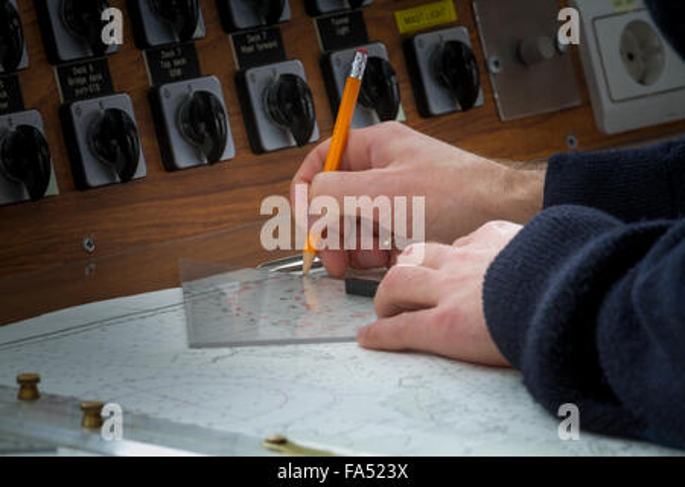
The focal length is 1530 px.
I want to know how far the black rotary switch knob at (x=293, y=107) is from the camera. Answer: 112.0 cm
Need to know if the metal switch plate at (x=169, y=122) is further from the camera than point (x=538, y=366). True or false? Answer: true
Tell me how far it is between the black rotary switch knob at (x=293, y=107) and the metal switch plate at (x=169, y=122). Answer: 9.4 cm
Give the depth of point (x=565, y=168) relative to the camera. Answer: 90.0 cm
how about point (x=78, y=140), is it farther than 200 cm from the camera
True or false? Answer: false
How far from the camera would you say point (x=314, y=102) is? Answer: 114.6 cm
